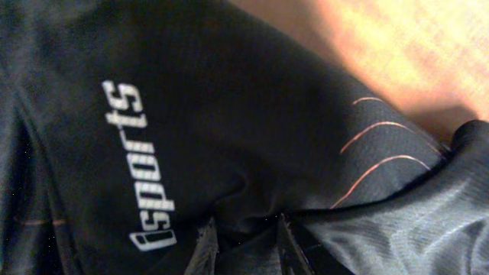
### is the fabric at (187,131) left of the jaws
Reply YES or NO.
YES

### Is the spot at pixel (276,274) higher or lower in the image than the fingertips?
lower

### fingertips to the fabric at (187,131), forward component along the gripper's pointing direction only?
1.1 centimeters

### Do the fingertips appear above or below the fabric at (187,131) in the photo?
below

